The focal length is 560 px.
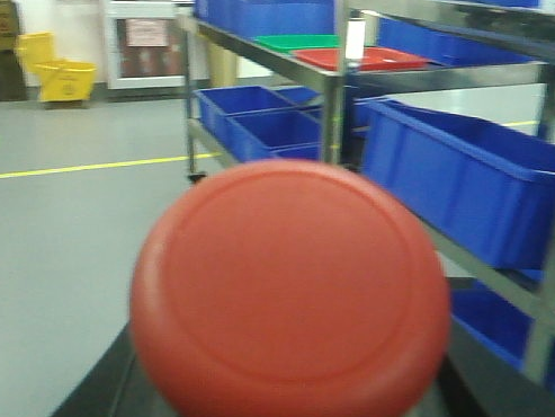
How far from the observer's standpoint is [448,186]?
977 millimetres

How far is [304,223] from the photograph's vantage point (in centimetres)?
7.9

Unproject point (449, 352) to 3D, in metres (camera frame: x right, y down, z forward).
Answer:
(0.028, 0.023, 0.091)

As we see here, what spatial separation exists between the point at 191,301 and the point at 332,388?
21 mm

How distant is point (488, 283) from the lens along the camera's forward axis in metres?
0.929

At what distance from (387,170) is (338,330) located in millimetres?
1108

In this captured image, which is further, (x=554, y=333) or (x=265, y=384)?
(x=554, y=333)

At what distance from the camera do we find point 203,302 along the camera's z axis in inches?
2.89

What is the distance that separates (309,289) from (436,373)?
23 mm

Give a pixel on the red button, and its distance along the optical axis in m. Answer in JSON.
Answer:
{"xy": [291, 305], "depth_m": 0.073}

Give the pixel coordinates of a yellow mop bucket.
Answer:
[60,76]

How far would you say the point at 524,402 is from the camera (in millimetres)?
79

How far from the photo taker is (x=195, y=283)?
7.5 cm

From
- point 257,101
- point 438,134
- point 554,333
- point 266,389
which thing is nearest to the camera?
point 266,389

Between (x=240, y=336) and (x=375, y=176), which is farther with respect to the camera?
(x=375, y=176)

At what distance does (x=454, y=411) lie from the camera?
8.6 cm

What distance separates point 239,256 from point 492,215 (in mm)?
883

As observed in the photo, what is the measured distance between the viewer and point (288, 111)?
91.02 inches

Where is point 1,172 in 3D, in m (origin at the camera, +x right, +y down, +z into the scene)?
(-1.468, -0.190, 2.973)
